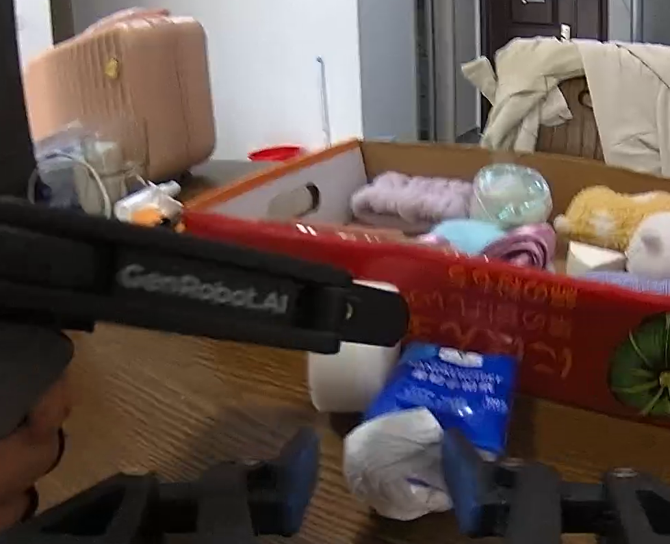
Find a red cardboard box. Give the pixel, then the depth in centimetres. (639, 326), 18.3 cm
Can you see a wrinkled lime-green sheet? nope
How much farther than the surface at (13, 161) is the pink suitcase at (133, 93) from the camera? 7.8 cm
